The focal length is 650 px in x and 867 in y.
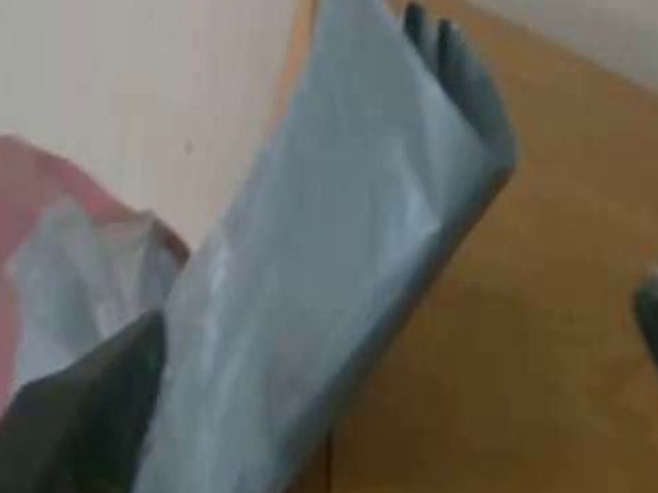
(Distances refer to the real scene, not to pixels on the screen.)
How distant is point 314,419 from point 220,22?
0.333 meters

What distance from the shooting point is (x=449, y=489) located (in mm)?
173

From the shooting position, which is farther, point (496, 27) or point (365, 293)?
point (496, 27)

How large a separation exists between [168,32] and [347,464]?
0.326m

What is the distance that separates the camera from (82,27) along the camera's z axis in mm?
433

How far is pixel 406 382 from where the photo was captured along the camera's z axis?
0.191m

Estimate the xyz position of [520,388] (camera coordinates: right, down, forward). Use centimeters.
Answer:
(6.1, 3.4, 20.8)

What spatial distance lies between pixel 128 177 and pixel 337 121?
1.275 ft

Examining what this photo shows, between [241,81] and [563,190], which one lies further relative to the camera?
[241,81]

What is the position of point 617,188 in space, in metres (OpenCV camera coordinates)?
(0.144, -0.022, 0.324)

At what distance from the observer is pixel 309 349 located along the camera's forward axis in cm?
13.4

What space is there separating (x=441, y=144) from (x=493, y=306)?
0.423 feet

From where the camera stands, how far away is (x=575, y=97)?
380 mm

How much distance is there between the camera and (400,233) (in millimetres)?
115

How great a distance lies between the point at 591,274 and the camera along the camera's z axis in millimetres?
267

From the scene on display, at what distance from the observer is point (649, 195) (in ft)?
1.093

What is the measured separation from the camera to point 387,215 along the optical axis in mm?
117

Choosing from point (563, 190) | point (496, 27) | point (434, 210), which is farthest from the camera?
point (496, 27)

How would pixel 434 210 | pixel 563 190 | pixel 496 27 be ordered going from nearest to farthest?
pixel 434 210
pixel 563 190
pixel 496 27

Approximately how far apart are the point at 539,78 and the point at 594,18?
0.093m

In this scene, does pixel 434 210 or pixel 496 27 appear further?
pixel 496 27

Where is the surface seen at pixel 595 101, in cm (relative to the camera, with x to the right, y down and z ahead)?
(16.0, -6.5, 38.9)
